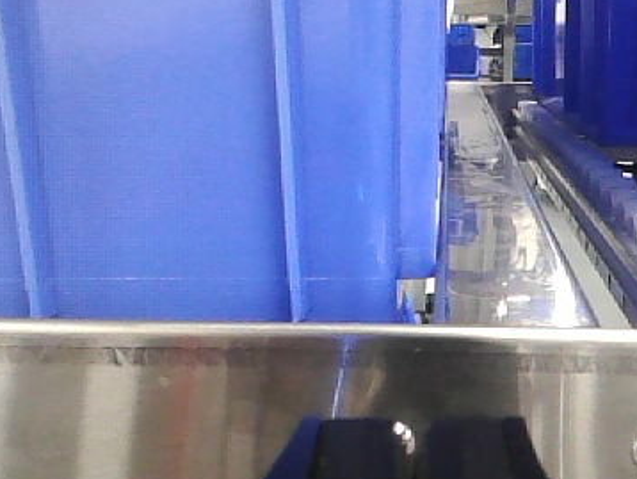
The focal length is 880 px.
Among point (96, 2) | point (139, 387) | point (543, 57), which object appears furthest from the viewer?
point (543, 57)

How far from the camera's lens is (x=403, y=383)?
0.747 ft

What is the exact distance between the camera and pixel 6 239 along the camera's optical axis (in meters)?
0.244

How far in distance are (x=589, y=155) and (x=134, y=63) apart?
606 millimetres

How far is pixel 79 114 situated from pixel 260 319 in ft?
0.230

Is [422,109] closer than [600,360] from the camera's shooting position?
No

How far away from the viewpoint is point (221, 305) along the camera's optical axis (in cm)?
24.0

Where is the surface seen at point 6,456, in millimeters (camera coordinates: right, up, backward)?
(-80, -56, -237)

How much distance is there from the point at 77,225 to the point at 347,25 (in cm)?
8.9

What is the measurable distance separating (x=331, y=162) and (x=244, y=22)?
0.046 metres

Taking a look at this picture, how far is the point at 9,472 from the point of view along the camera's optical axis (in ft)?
0.772

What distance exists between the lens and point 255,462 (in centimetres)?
23.1

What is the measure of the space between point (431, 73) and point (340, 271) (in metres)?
0.060

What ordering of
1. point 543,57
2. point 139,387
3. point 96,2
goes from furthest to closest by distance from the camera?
1. point 543,57
2. point 139,387
3. point 96,2

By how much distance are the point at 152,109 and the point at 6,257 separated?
0.203ft

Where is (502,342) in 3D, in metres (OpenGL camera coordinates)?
(0.046, -0.026, -0.216)

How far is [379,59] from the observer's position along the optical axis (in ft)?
0.778

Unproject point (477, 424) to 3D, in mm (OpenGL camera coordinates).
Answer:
(19, -22, -104)

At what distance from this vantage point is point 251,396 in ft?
0.770

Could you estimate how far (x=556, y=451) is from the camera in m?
0.215

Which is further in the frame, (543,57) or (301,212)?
(543,57)

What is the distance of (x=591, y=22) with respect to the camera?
0.682m

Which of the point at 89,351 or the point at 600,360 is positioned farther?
the point at 89,351
